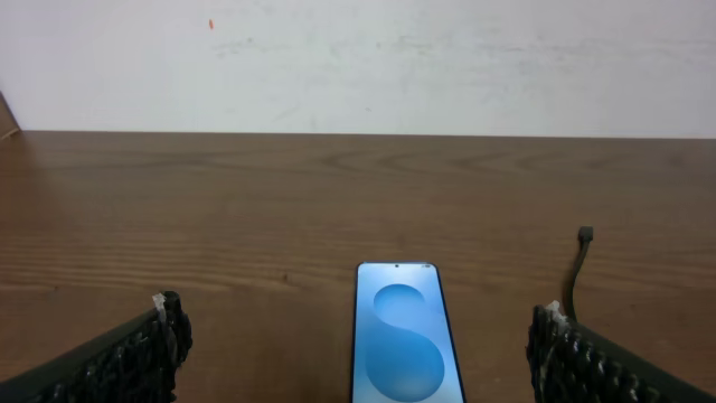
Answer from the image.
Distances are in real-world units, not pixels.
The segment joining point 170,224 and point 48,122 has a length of 0.402 metres.
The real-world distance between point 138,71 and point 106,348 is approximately 0.612 metres.
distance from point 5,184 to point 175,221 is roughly 0.261 metres
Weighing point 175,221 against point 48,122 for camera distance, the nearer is point 175,221.
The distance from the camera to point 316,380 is 0.251 metres.
